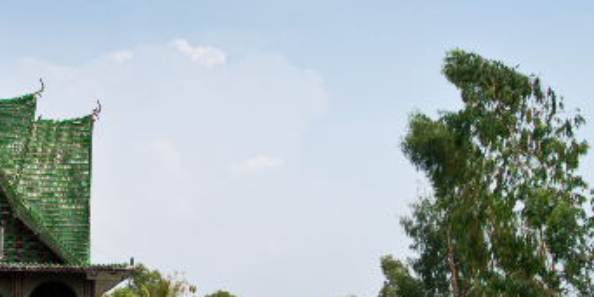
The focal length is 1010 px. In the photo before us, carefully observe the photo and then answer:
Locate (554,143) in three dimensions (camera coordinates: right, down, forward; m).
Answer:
(7.73, -0.13, 31.36)

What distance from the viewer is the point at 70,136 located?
1086 inches

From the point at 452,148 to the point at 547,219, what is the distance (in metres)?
6.35

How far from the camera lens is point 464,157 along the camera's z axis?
32875 millimetres

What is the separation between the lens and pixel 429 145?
3619 centimetres

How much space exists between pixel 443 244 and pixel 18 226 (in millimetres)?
19487

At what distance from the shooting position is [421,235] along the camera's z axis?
41020 mm

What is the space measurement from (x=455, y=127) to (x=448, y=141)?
2.45m

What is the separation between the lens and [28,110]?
27.6 meters

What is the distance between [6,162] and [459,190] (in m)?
16.1

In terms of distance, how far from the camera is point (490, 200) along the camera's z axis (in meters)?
31.8

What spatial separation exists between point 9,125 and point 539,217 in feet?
50.0

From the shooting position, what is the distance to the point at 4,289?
23679 mm

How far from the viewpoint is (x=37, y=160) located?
27.0m

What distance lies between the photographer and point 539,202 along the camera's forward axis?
2973cm

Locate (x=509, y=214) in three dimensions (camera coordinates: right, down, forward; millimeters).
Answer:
(6386, 2013, 31185)

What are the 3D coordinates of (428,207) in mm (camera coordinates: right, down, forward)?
(5172, 2366, 40748)
